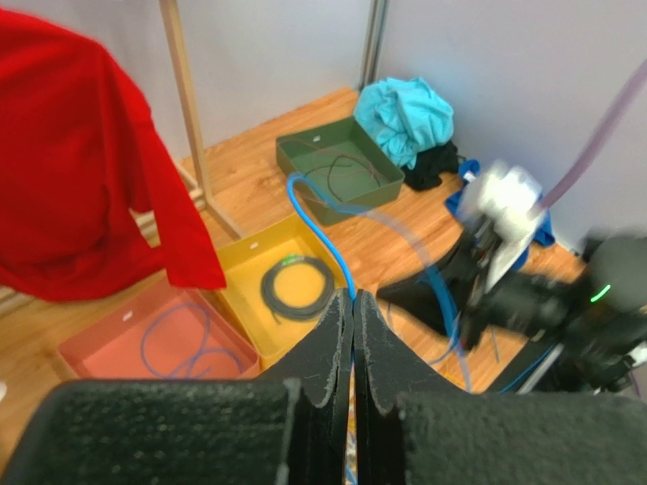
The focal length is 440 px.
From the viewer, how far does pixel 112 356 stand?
0.650 m

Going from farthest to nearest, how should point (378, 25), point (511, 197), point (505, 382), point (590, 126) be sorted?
point (378, 25) → point (590, 126) → point (505, 382) → point (511, 197)

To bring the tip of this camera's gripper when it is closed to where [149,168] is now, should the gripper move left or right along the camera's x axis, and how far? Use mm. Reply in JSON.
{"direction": "left", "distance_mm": 176}

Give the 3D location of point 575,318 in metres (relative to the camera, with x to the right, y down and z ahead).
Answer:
(0.184, 0.056, 0.304)

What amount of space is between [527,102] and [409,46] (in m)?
0.308

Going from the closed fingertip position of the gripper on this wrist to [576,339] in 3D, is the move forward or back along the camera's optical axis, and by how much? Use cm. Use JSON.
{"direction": "forward", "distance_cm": 16.8}

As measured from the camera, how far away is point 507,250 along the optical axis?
1.009 feet

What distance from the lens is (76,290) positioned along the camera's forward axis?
0.661 meters

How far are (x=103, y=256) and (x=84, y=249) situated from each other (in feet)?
0.139

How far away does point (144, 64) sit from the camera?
727mm

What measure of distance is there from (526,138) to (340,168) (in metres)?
0.378

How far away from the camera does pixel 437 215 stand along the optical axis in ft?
2.822

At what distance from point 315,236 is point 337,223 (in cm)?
9.7

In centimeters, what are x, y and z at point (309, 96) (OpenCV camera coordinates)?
(-3.2, -34.0, 102.9)

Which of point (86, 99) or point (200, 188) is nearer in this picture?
point (86, 99)

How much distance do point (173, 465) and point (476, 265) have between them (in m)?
0.332

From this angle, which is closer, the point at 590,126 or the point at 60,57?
the point at 60,57

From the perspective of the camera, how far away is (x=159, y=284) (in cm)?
66.6

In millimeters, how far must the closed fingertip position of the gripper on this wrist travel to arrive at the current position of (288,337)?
554

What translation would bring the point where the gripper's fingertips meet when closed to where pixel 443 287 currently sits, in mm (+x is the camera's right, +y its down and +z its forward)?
(90, 17, 212)

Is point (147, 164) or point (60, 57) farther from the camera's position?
point (147, 164)

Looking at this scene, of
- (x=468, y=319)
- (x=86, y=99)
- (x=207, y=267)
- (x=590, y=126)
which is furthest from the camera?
(x=590, y=126)

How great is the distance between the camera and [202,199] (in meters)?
0.809

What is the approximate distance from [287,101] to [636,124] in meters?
0.684

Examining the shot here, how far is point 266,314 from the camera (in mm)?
704

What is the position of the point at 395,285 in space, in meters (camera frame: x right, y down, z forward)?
(0.068, 0.040, 0.406)

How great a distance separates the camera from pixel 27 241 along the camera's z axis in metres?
0.591
